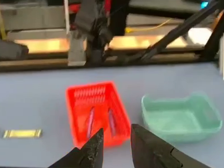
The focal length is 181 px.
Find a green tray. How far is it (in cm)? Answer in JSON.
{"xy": [181, 118], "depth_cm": 43.1}
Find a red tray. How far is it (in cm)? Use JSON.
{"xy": [97, 113], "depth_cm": 43.7}
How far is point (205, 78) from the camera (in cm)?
52.7
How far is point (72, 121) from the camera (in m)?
0.353
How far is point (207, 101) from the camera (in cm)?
39.9
